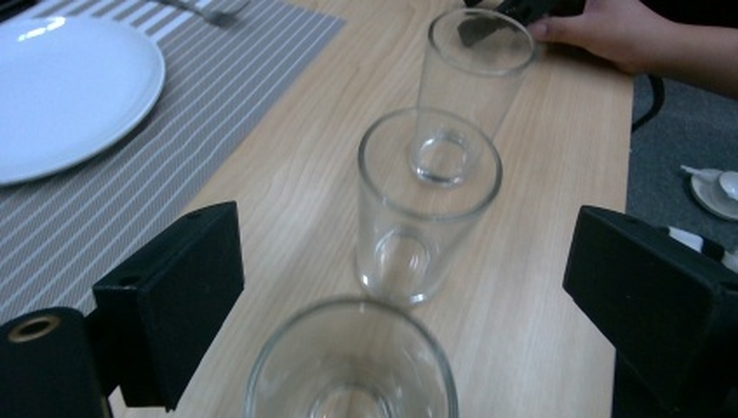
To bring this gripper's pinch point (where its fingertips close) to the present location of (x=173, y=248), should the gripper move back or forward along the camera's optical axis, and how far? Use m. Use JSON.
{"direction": "back", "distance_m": 0.043}

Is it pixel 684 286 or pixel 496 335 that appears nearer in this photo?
pixel 684 286

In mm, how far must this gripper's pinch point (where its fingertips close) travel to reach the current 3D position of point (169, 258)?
65

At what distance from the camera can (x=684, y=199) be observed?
1.070m

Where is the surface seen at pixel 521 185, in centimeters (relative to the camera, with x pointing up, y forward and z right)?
(1.9, 29.9, 12.1)

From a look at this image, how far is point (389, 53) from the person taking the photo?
38.3cm

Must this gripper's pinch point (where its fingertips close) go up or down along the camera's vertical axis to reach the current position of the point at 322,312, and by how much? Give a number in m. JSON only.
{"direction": "down", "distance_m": 0.027}

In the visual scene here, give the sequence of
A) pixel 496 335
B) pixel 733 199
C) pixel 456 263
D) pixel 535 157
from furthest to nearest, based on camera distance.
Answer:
pixel 733 199
pixel 535 157
pixel 456 263
pixel 496 335

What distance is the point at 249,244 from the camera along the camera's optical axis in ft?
0.851

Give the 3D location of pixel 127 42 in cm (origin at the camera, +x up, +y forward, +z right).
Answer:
(15.7, 35.2, -22.7)

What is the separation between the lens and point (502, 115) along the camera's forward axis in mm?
242

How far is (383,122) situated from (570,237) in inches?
7.19

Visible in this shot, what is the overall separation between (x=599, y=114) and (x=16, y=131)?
0.497 metres

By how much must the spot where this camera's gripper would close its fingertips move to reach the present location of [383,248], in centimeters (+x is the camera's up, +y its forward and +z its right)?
(-1.1, 7.1, -0.2)

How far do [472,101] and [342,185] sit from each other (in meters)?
0.115

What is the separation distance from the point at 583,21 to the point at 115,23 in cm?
45.0

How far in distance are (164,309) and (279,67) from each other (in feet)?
1.110

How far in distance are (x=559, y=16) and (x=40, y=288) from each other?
0.480 meters

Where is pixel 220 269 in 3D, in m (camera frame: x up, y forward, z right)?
(-0.013, 0.084, -0.033)

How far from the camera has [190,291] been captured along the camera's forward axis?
0.073 meters

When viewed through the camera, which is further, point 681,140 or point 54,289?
point 681,140

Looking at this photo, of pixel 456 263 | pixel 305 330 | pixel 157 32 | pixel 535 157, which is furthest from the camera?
pixel 157 32

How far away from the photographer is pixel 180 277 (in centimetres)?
6.9

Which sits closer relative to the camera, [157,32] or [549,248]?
[549,248]

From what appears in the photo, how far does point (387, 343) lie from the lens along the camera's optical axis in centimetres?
13.9

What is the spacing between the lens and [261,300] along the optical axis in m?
0.238

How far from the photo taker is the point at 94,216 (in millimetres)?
264
